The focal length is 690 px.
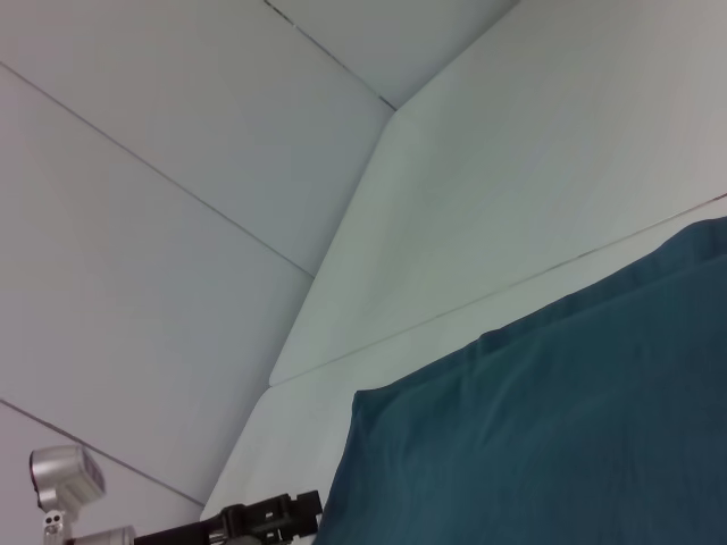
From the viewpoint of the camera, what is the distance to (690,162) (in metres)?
0.48

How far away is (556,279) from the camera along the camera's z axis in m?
0.53

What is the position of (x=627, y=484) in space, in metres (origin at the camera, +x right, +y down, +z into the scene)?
(0.135, 0.110, 0.365)

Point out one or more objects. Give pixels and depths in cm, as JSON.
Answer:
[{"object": "shirt", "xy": [545, 432], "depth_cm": 44.1}]

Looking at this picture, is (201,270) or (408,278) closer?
(408,278)

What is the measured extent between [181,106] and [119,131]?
0.344 ft

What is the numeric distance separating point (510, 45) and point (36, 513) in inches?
33.44

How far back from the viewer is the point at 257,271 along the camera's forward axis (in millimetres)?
1050

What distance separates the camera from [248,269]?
1043 millimetres

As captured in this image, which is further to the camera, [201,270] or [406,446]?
[201,270]

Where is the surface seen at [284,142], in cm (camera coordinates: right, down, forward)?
(-14.1, -21.7, 112.7)

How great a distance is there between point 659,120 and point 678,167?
0.234 ft

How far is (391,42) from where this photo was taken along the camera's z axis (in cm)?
114.7

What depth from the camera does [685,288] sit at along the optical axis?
41.2 centimetres

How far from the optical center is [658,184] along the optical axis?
1.622 ft

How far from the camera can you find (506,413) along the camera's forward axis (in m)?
0.49

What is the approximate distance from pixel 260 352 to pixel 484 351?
0.53 metres

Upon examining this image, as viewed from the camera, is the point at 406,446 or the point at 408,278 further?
the point at 408,278
